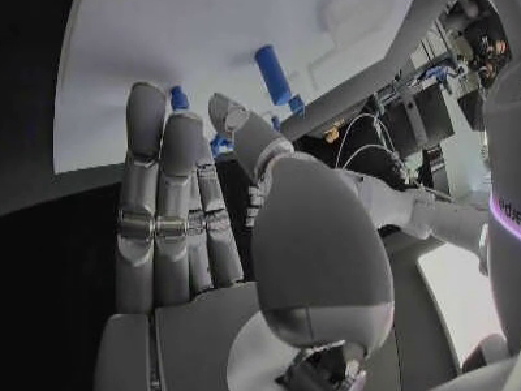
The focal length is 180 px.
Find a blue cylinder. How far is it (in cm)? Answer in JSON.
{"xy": [274, 76], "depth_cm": 12.0}
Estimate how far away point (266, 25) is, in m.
0.110
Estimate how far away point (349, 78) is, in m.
0.309
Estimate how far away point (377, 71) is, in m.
0.328
